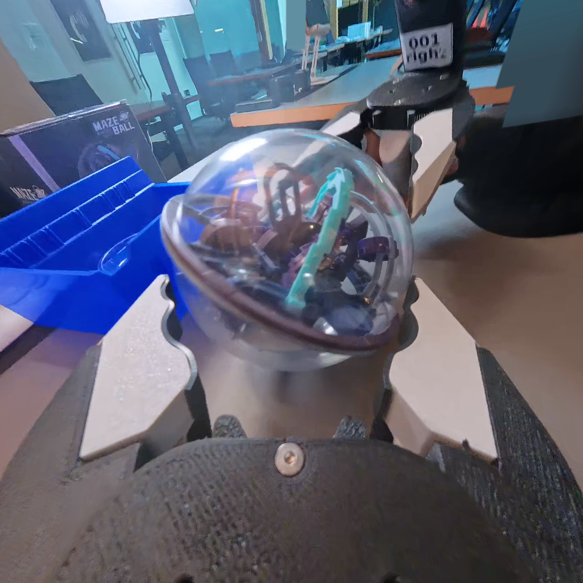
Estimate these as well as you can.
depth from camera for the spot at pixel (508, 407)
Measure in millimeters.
64 mm.

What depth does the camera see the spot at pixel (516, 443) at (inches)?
2.2 in.

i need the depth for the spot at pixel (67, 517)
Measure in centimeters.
4.5 cm.

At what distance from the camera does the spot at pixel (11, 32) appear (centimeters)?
294.8 cm.

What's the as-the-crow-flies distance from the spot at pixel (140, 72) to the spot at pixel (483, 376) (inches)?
237.0 in.

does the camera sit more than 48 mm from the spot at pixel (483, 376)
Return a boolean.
True

